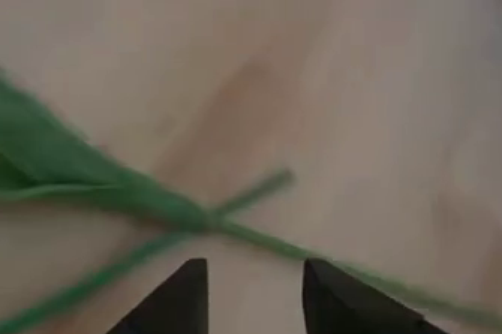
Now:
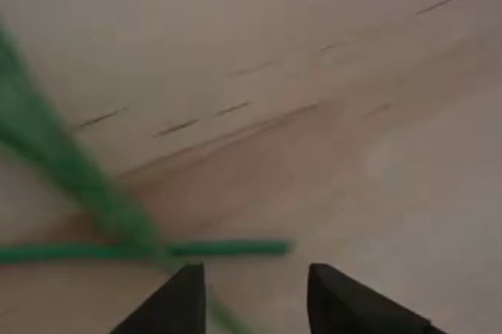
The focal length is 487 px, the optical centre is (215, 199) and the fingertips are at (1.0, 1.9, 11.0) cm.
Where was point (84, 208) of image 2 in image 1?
[136, 215]
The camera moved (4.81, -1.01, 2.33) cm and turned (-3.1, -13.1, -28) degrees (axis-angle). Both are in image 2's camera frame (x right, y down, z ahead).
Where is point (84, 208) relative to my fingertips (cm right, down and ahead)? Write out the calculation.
Same point in image 1: (136, 215)
Lens distortion: small
Without the rotation = (136, 215) rotated by (3.1, 13.1, 28) degrees = (252, 178)
Disparity in x = 252 - 84 = 168 px
Pixels from centre = 252 - 215 = 37 px
Depth = (focal length * move right - pixels from centre * move ahead) / disparity = (487 * 4.81 - 37 * 2.33) / 168 = (2342.47 - 86.21) / 168 = 2256.26 / 168 = 13.4 cm
Right of the camera = (x - centre x) * depth / focal length = (84 - 215) * 13.4 / 487 = -3.6 cm
Down from the camera = (y - centre y) * depth / focal length = (208 - 199) * 13.4 / 487 = 0.2 cm
Offset = (right, down, depth) - fingertips = (-3.6, 0.2, 13.4) - (1.0, 1.9, 11.0) = (-4.6, -1.7, 2.4) cm
Is that point where the fingertips would close? no
